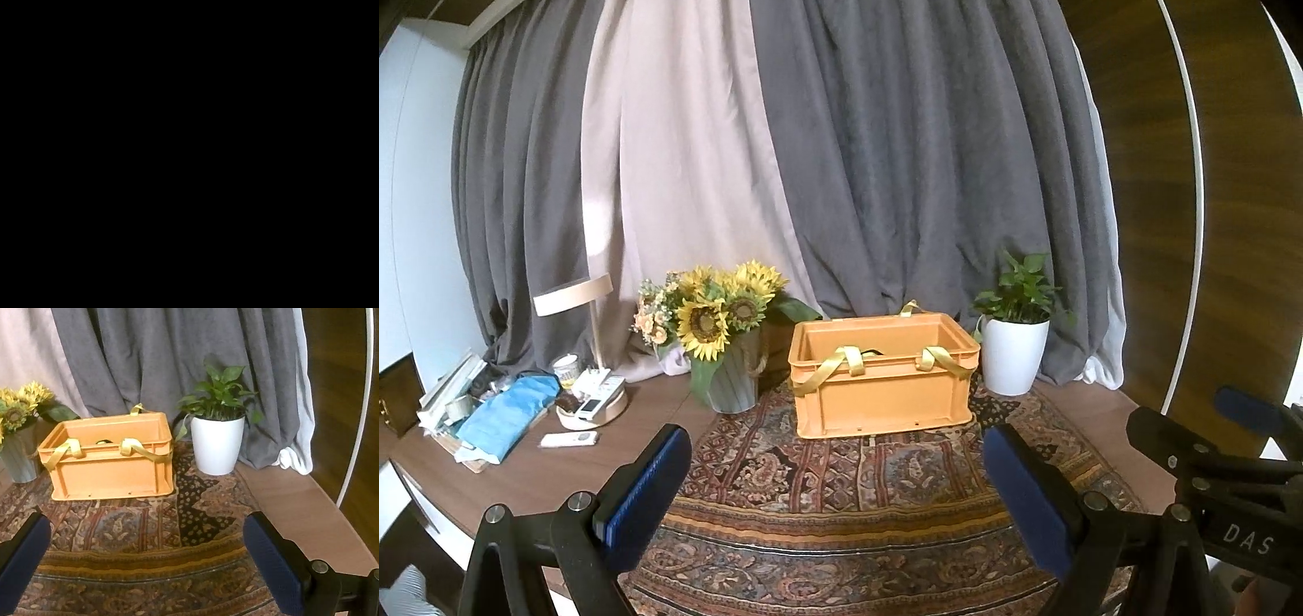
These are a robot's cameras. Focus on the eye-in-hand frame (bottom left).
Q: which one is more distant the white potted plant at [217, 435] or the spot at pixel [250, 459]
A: the spot at pixel [250, 459]
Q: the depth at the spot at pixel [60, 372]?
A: 67 cm
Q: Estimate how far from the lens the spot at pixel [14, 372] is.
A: 60 cm
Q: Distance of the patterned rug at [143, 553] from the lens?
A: 43 cm
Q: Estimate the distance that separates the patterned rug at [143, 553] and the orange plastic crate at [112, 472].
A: 19 cm
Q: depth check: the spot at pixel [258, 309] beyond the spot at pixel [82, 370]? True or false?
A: false
